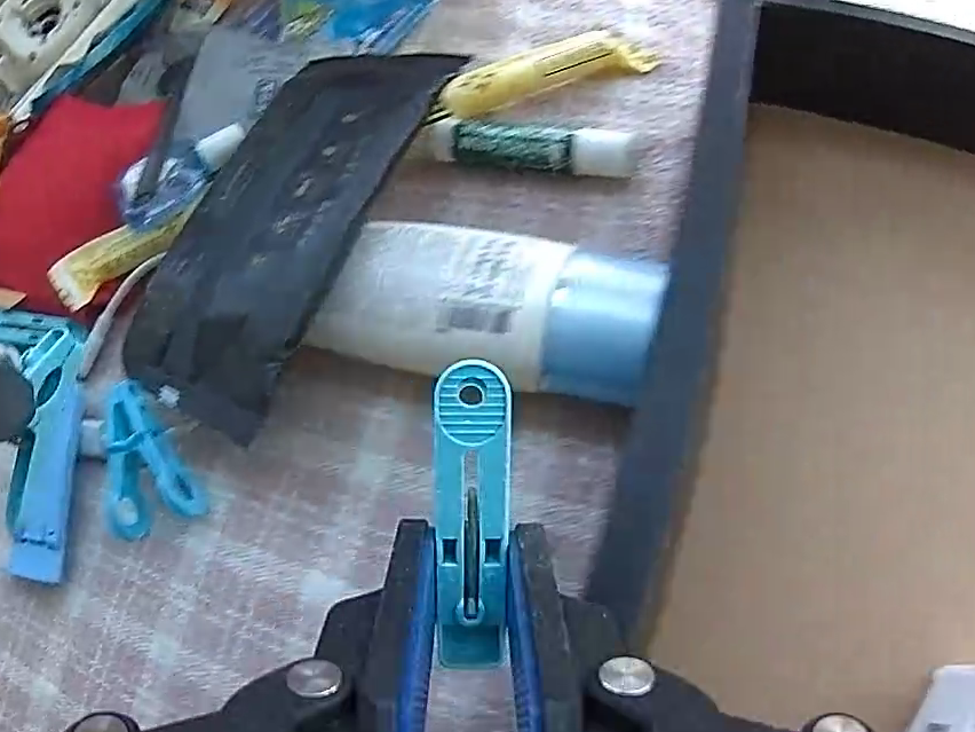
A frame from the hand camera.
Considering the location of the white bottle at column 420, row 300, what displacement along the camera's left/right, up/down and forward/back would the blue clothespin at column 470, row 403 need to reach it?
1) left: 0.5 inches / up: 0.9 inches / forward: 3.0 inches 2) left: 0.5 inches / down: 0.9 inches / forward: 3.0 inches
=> 1)
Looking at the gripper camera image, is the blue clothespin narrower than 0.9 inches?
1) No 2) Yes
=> 2)
